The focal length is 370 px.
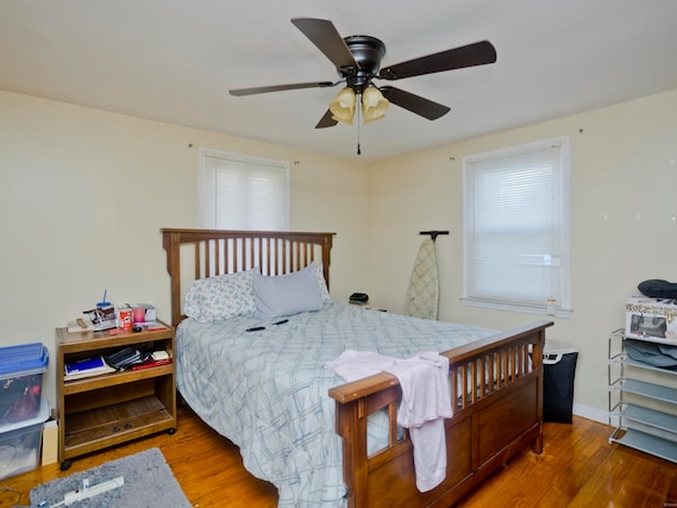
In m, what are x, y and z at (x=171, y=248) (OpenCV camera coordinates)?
(-1.38, -0.05, 3.02)

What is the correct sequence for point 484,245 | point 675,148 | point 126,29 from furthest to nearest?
point 484,245, point 675,148, point 126,29

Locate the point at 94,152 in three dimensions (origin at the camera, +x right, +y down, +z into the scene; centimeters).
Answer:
(-182, -76, 272)

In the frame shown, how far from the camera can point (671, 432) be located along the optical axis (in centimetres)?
245

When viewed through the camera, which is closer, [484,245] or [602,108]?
[602,108]

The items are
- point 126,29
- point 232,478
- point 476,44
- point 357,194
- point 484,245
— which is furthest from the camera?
point 357,194

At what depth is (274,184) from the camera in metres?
3.71

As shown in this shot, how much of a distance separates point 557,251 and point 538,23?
1912mm

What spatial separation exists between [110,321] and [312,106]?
2.10 m

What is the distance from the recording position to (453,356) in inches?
67.6

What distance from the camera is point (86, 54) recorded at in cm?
193

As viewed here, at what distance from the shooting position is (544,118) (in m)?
3.03

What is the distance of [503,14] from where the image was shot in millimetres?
1663

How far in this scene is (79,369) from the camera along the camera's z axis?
231cm

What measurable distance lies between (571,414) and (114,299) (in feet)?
11.7

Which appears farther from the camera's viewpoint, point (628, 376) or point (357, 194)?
point (357, 194)

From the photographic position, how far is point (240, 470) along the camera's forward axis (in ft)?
7.19

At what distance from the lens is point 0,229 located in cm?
237

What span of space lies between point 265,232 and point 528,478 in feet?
8.95

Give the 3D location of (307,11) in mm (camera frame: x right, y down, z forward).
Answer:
(-137, -1063, 1621)

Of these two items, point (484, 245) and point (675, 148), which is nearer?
point (675, 148)

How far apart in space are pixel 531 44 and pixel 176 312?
301 centimetres

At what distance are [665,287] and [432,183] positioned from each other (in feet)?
6.87
